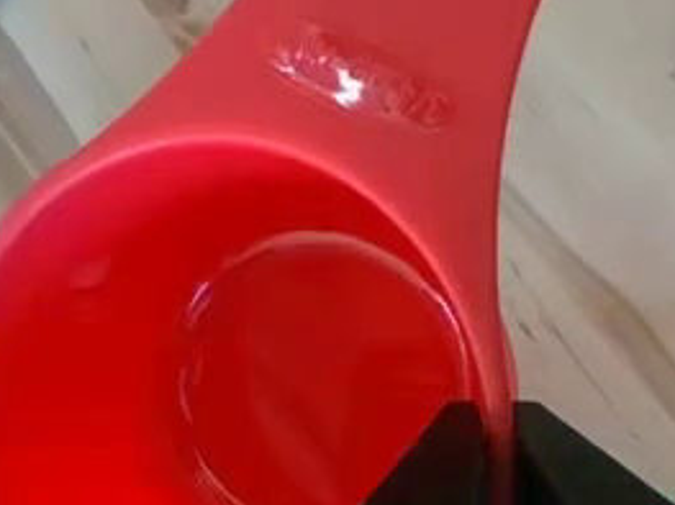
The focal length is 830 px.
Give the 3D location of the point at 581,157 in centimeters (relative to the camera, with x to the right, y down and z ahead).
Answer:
(6.6, -2.6, 22.2)

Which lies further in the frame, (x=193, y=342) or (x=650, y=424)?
(x=650, y=424)

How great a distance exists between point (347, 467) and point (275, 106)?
0.06 m

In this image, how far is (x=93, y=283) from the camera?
0.13 m

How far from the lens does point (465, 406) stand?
0.335 ft

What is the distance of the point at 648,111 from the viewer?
0.22m

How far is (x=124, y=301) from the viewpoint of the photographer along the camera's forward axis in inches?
5.23

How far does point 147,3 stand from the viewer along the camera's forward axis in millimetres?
286

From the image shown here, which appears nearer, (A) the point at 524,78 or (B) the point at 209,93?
(B) the point at 209,93

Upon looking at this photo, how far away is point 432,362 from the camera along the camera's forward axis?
0.13 m

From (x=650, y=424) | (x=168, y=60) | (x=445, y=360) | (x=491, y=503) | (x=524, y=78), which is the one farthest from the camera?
(x=168, y=60)

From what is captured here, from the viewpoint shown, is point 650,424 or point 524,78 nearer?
point 650,424

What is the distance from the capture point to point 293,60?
11.1 centimetres

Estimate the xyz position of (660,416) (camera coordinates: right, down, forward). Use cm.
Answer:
(8.2, 4.1, 20.1)

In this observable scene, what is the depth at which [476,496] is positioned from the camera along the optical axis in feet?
0.25

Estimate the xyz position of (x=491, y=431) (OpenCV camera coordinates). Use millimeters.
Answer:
(18, 21, 93)

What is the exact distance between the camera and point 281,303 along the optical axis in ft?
0.45

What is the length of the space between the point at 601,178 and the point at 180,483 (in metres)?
0.14

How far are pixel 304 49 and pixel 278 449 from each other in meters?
0.07

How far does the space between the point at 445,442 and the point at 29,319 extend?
0.07 meters

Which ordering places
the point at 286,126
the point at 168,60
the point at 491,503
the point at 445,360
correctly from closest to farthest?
1. the point at 491,503
2. the point at 286,126
3. the point at 445,360
4. the point at 168,60
